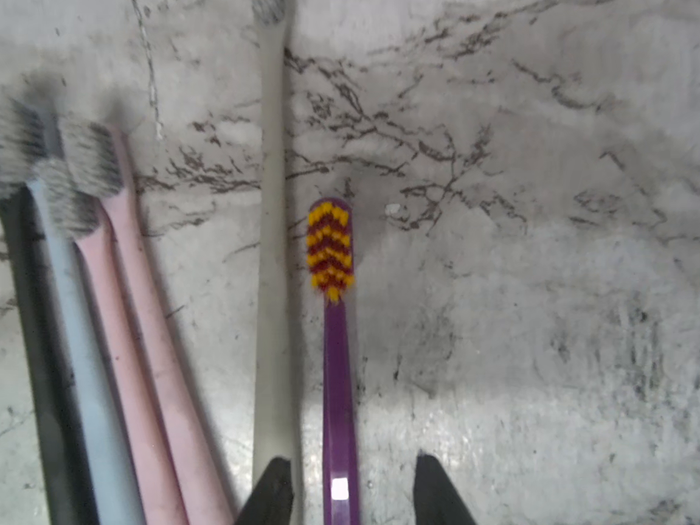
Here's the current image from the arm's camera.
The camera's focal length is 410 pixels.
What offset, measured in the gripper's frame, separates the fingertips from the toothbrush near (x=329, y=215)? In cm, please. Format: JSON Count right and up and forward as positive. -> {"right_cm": -0.8, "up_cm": 4.3, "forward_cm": 5.1}
